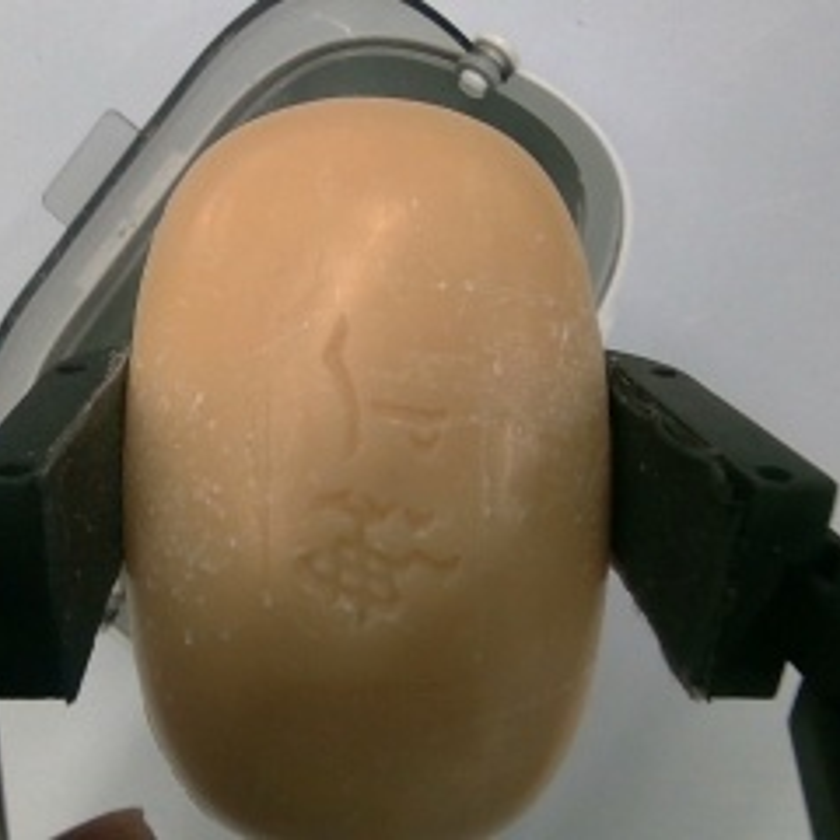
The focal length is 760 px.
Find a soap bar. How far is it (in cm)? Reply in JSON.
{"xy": [369, 446], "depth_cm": 7.6}
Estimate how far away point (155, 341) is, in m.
0.084
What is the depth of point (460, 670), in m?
0.077
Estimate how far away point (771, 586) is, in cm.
7.3
